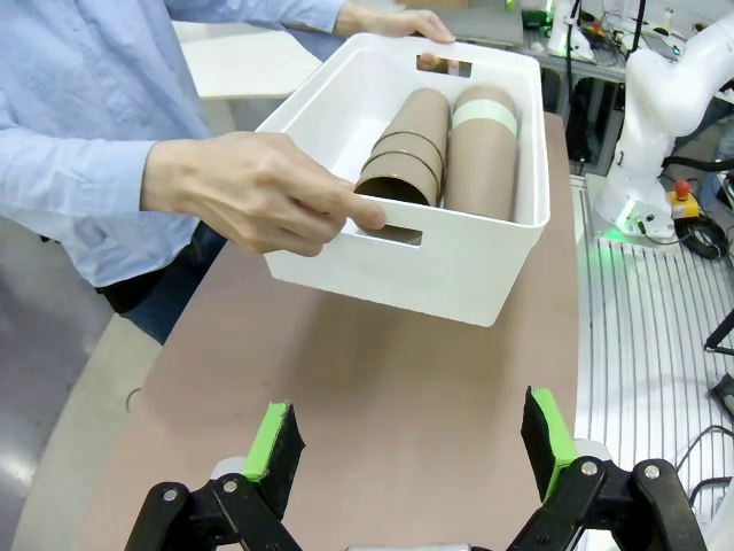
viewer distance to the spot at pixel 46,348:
165.2 centimeters
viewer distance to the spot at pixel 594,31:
174.1 centimeters
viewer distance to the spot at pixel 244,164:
25.6 centimeters
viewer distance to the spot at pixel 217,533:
9.0 centimeters
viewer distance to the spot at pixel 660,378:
62.1 centimeters
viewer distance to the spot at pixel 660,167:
71.8 centimeters
